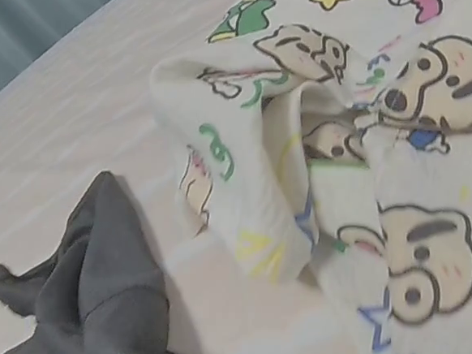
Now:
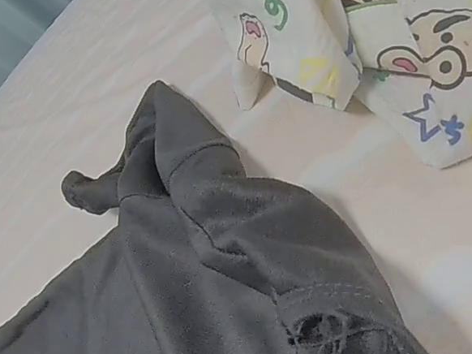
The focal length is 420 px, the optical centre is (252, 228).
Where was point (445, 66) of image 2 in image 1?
[412, 294]
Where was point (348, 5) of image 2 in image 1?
[312, 157]
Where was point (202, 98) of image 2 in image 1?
[148, 206]
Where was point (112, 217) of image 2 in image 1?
[31, 325]
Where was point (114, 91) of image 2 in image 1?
[70, 162]
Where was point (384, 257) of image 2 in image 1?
out of view
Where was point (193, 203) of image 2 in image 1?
out of view
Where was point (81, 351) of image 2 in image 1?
out of view
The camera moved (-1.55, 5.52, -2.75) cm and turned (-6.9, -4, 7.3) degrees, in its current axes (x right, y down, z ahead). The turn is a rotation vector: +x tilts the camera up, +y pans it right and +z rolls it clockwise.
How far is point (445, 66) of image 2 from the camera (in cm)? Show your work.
Same point in image 1: (412, 294)
Lens distortion: too large to triangulate
Estimated depth ≈ 13.7 cm
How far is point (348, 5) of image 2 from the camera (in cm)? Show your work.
Same point in image 1: (312, 157)
Lens distortion: too large to triangulate
Estimated depth ≈ 18.4 cm
